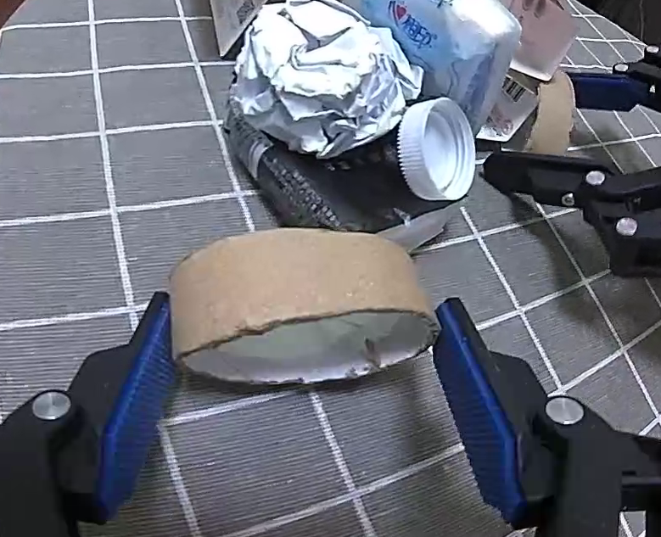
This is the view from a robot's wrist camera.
Question: Quick one: depth of the surface at column 346, row 73?
a) 0.095 m
b) 0.134 m
Answer: b

Question: Looking at this photo, what's the depth of the surface at column 361, row 250?
a) 0.176 m
b) 0.112 m
Answer: b

Question: What is the depth value of the surface at column 505, row 390?
a) 0.091 m
b) 0.158 m
Answer: a

Question: So how far away from us is the surface at column 654, row 12 in this picture?
a) 1.228 m
b) 0.335 m
c) 0.175 m
d) 0.641 m
Answer: a

